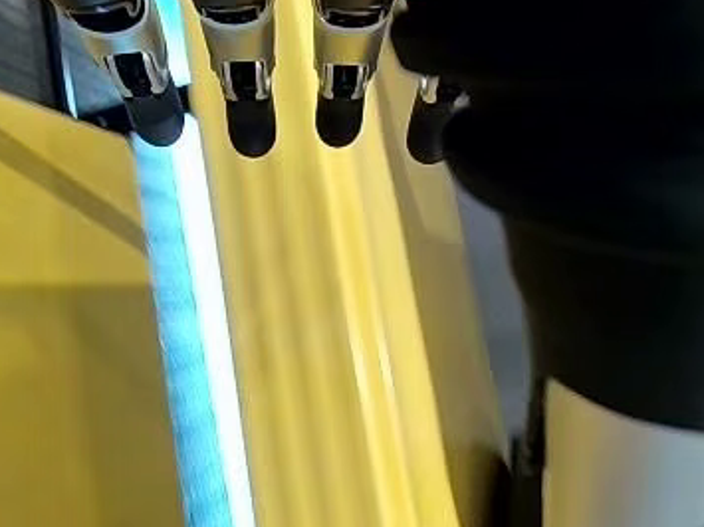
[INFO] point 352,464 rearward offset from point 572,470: 2.7 in
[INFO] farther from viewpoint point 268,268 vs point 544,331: point 268,268
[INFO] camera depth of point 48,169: 23.2 in
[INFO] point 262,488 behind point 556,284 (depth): 3.4 in
